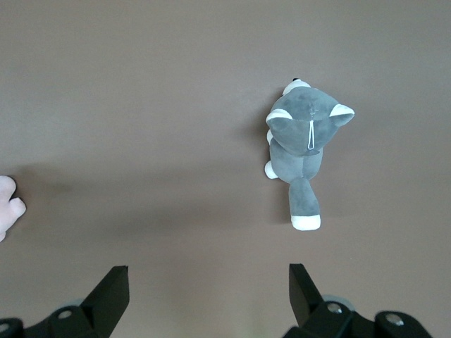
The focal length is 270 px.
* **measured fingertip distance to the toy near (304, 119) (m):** 0.325
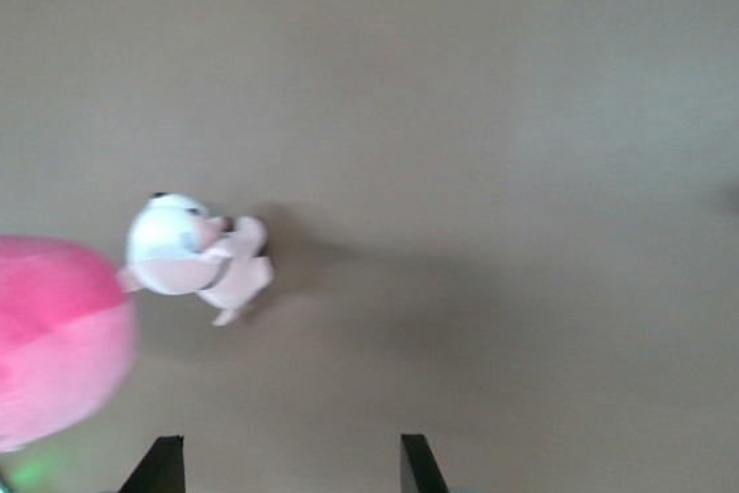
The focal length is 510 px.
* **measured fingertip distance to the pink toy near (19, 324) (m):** 0.204
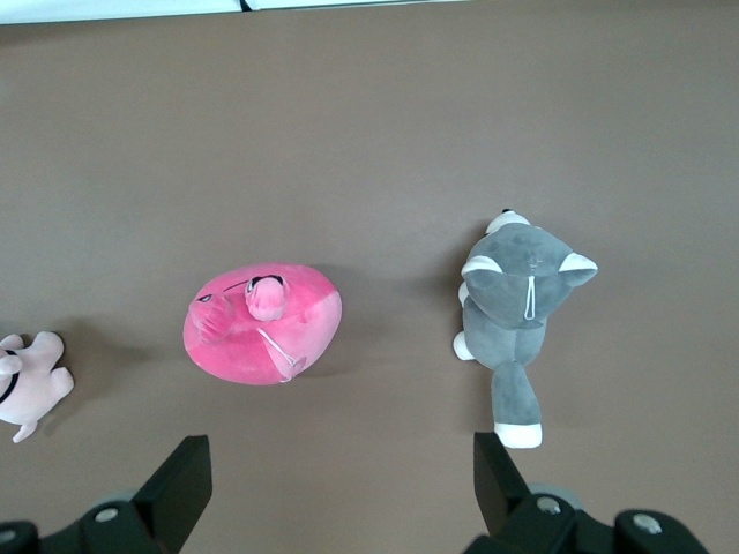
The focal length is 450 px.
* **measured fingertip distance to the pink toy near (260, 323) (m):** 0.309
